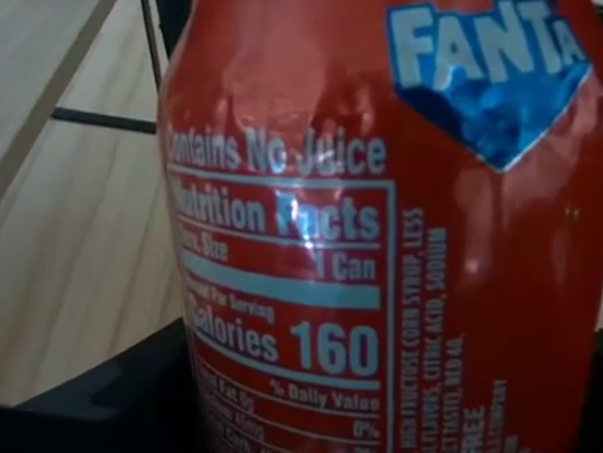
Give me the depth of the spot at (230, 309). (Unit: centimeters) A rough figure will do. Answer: Around 6 centimeters
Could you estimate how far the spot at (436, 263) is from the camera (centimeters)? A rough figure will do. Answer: Around 5 centimeters
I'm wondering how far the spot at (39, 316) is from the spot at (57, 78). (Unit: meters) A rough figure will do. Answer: Around 0.16 meters
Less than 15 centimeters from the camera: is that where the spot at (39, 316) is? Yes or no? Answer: No
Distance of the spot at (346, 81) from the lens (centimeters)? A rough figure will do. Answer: Around 5 centimeters
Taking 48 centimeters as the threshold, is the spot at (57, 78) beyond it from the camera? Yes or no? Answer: No
